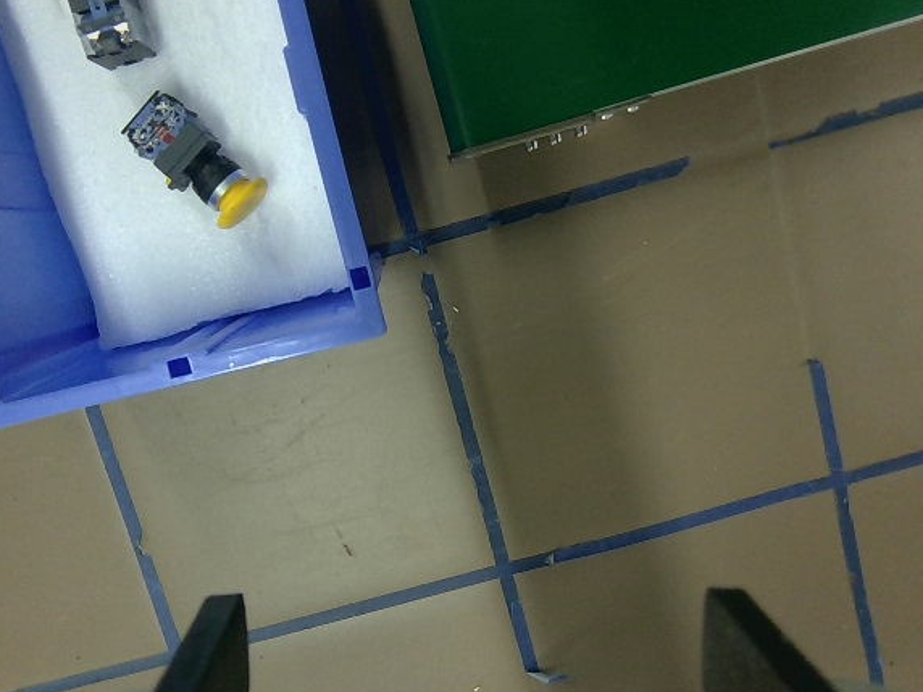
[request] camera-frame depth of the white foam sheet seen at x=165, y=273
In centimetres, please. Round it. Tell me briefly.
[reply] Its depth is about 46 cm.
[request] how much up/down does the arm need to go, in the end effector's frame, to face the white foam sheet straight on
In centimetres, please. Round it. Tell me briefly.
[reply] The white foam sheet is 7 cm up.
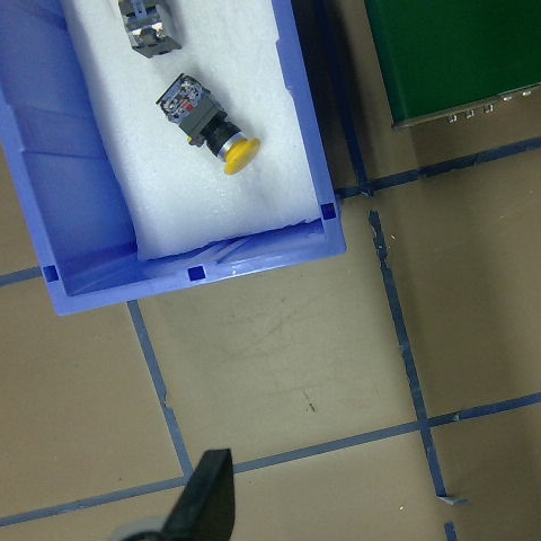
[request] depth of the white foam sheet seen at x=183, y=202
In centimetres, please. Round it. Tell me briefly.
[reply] Its depth is about 45 cm.
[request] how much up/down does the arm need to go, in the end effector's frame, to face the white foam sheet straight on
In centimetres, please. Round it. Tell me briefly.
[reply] The white foam sheet is 8 cm up.
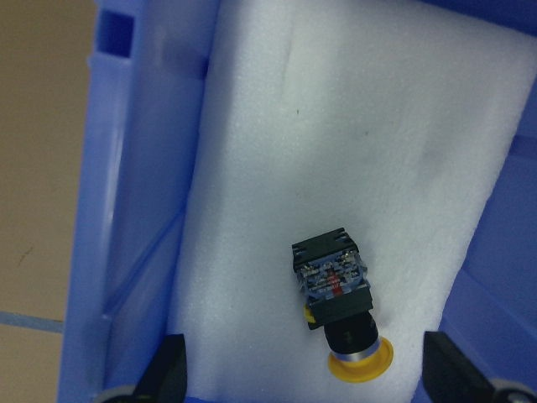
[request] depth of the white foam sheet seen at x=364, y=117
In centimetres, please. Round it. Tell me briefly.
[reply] Its depth is about 21 cm.
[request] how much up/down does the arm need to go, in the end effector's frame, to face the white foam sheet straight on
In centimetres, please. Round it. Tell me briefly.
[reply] The white foam sheet is 10 cm up.
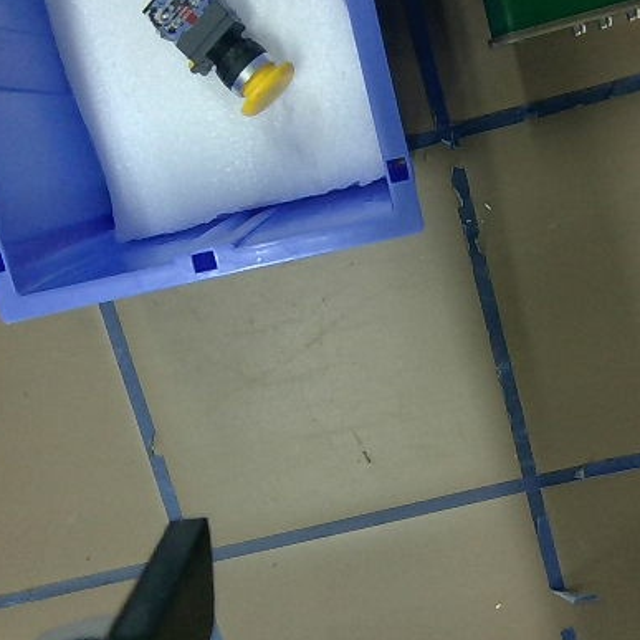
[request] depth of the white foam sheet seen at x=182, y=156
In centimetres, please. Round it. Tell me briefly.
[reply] Its depth is about 45 cm.
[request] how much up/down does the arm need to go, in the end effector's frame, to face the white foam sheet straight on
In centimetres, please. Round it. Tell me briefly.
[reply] The white foam sheet is 8 cm up.
